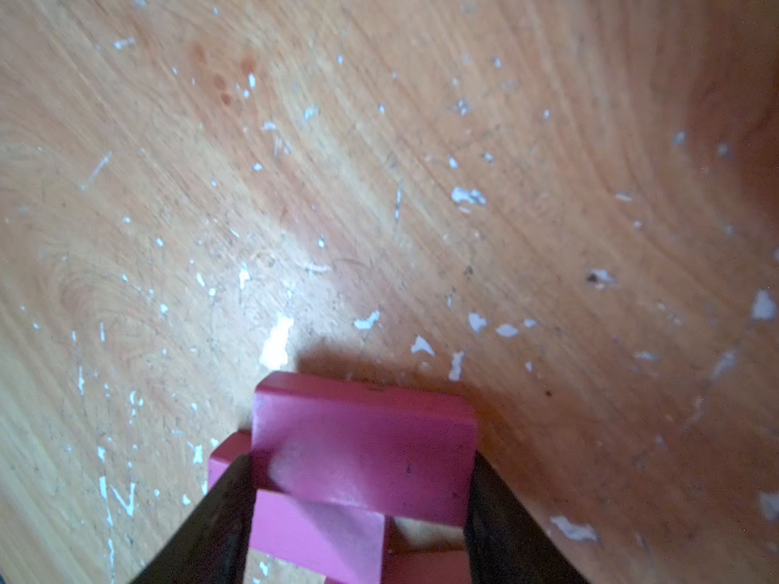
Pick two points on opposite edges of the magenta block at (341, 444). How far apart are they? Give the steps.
True span: about 5.9 cm
Edges: (252, 432), (473, 463)
Span in pixels = sqrt((473 - 252)^2 + (463 - 432)^2) = 223 px
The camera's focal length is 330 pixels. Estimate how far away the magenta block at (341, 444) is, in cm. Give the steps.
Depth = focal length * true span / span in pixels = 330 * 5.9 / 223 = 8.7 cm
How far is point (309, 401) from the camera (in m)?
0.09
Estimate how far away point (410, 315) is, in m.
0.10
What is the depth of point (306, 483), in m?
0.09
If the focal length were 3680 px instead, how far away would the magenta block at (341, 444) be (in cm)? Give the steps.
Depth = focal length * true span / span in pixels = 3680 * 5.9 / 223 = 97.4 cm
